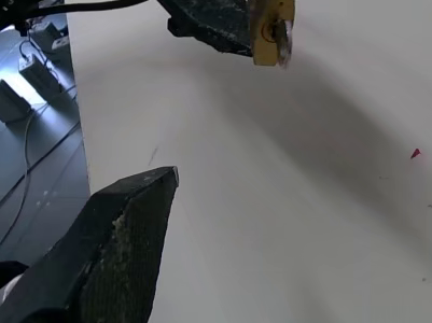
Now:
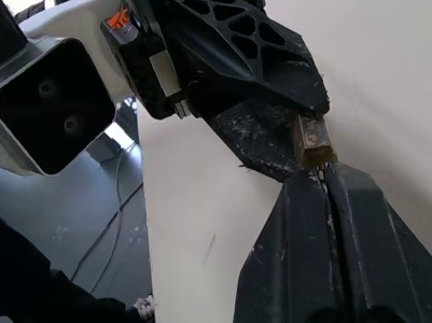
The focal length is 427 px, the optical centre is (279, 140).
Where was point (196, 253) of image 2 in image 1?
[138, 165]
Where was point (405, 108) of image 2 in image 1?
[342, 44]
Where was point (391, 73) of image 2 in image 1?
[330, 16]
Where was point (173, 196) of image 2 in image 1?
[113, 117]
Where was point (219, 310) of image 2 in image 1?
hidden
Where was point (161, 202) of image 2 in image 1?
[99, 123]
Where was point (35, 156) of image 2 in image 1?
moved
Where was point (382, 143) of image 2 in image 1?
[321, 72]
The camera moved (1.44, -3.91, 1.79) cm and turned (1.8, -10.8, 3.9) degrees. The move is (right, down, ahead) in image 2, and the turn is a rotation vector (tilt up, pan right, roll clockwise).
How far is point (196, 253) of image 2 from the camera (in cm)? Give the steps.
Match in image 1: (138, 165)
Lens distortion: small
With the camera's turn undone = (138, 165) rotated by (-1.8, 10.8, -3.9) degrees = (225, 184)
Disparity in y = 184 - 253 = -69 px
Pixels from centre = 184 - 140 = 44 px
Depth = (focal length × move down - pixels from centre × move ahead) / disparity = (427 × (-3.91) - 44 × 1.79) / (-69) = (-1669.57 - 78.76) / (-69) = -1748.33 / (-69) = 25.3 cm
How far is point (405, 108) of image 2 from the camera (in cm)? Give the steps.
Match in image 1: (342, 44)
Lens distortion: small
With the camera's turn undone = (342, 44) rotated by (-1.8, 10.8, -3.9) degrees = (420, 47)
Disparity in y = 47 - 108 = -61 px
Pixels from centre = 47 - 140 = -93 px
Depth = (focal length × move down - pixels from centre × move ahead) / disparity = (427 × (-3.91) - (-93) × 1.79) / (-61) = (-1669.57 - (-166.47)) / (-61) = -1503.1 / (-61) = 24.6 cm
